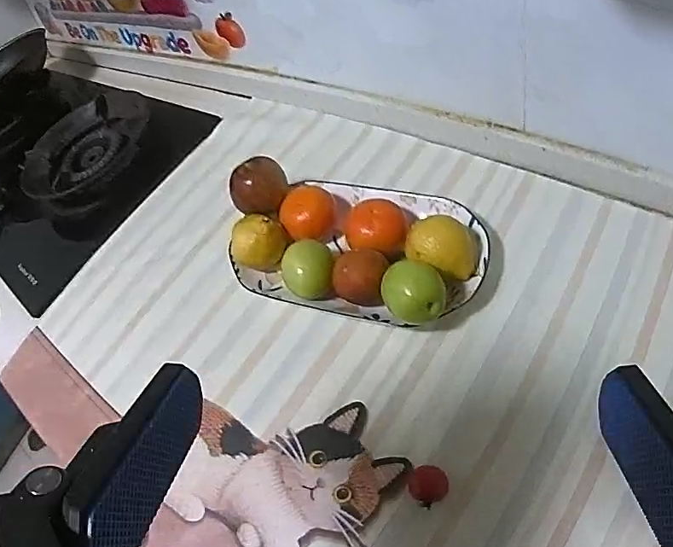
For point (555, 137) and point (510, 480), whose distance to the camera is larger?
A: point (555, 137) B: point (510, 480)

A

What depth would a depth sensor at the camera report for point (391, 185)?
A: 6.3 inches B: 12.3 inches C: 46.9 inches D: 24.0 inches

D

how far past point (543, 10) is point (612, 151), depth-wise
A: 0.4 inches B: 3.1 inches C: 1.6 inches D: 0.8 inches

B

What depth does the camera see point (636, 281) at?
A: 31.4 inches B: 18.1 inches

B

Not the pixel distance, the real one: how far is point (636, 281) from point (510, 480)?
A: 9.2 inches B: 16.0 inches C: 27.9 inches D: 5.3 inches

A

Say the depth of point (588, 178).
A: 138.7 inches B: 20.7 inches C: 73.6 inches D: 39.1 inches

B

